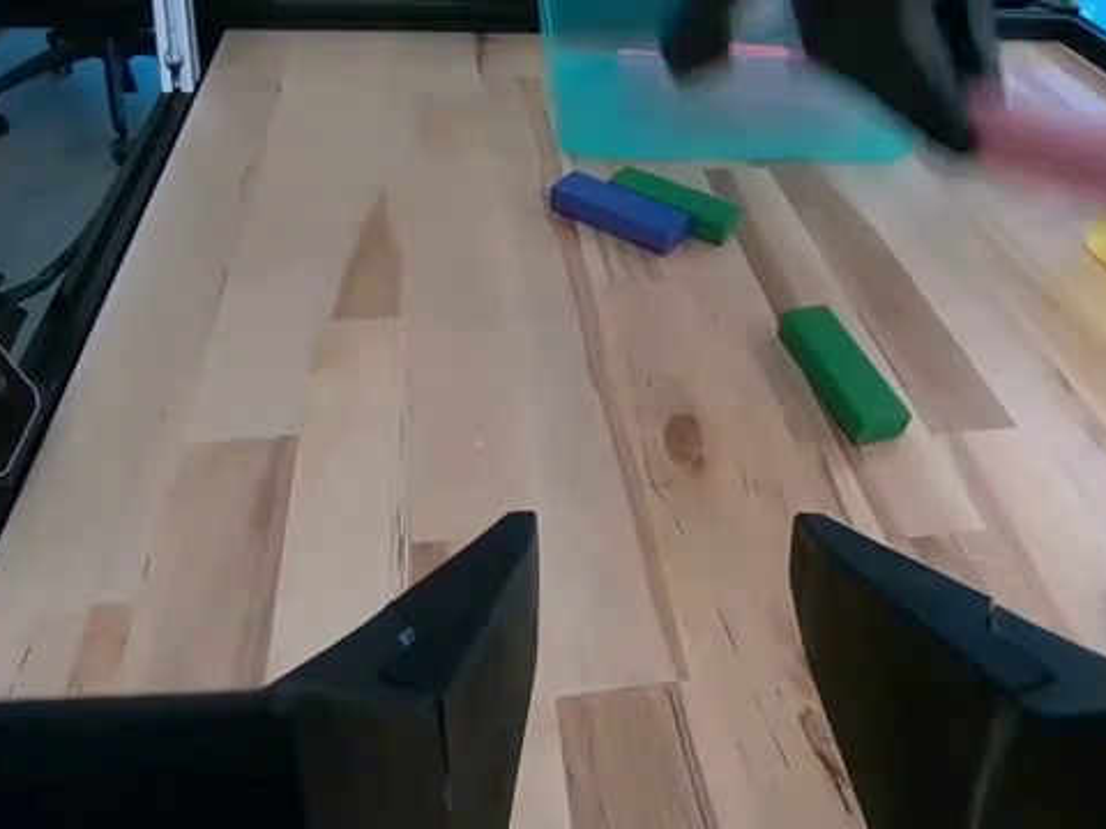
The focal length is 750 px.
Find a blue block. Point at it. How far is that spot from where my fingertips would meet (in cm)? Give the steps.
Where the fingertips would meet: pixel (685, 542), depth ≈ 10.9 cm
Blue block: pixel (595, 203), depth ≈ 40.4 cm
Ahead = object depth − fingertip depth = 40.4 − 10.9 = 29.5 cm
Right of the fingertips ≈ -2.0 cm
Down from the fingertips ≈ -13.2 cm
Distance = √(ahead² + right² + down²) = √(29.5² + (-2.0)² + (-13.2)²) = 32.4 cm
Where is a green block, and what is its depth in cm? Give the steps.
Position in the image: (853, 390)
Opposite edges: (816, 394), (865, 355)
Size in pixels = √((865 − 816)² + (394 − 355)²) = 63 px
Real size ≈ 2.9 cm
Distance = focal length × real size / size in pixels = 750 × 2.9 / 63 = 34.5 cm
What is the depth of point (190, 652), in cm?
23.4
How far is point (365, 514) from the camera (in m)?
0.275
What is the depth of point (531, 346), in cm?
34.5
